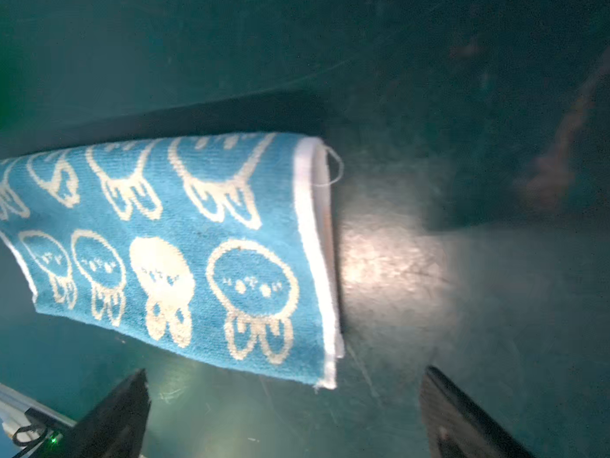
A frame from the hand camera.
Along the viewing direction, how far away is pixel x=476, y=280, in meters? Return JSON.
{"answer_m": 0.127}
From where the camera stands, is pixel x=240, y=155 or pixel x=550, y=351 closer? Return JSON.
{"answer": "pixel x=240, y=155"}
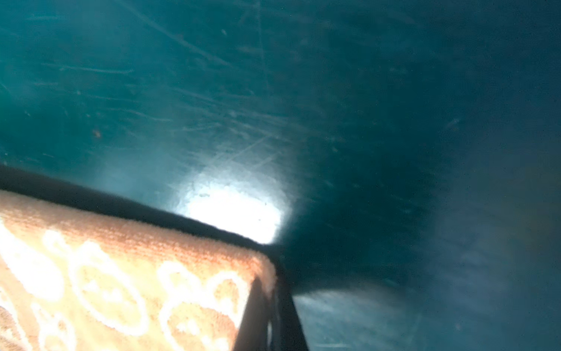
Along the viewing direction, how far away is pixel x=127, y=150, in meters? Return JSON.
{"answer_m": 0.094}
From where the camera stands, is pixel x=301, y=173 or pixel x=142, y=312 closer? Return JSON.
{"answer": "pixel x=301, y=173"}
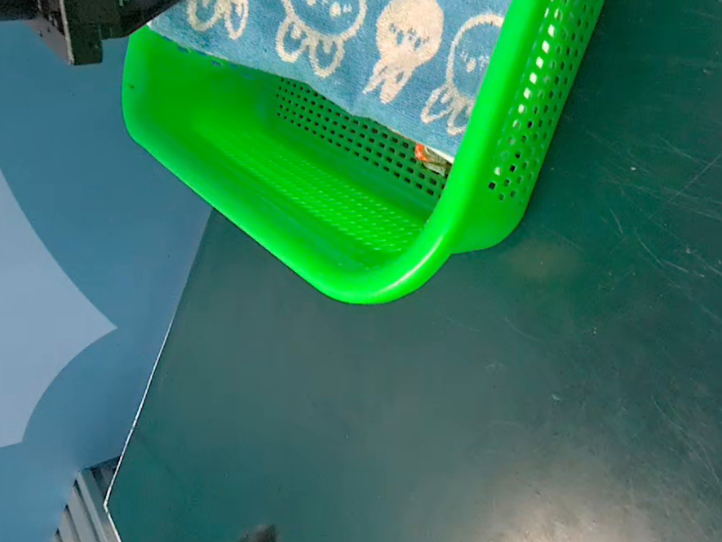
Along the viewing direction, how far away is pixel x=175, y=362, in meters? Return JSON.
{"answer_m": 0.601}
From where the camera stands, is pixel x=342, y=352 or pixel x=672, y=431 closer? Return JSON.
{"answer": "pixel x=672, y=431"}
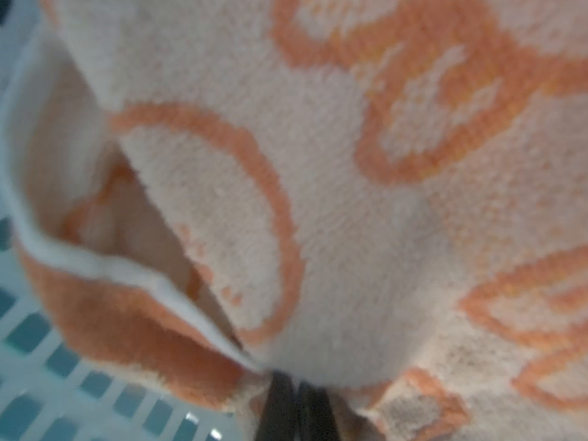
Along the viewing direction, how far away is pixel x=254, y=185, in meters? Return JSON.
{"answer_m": 0.061}
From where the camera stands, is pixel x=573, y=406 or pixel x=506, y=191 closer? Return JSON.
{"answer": "pixel x=506, y=191"}
